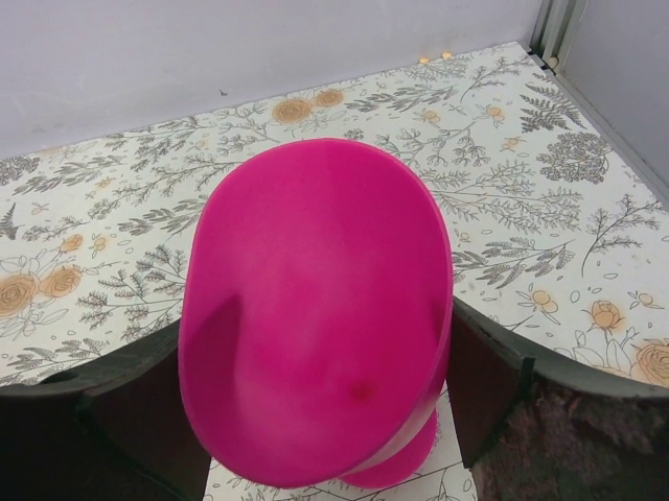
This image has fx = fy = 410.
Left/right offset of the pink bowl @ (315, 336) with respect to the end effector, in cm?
0.8 cm to the left
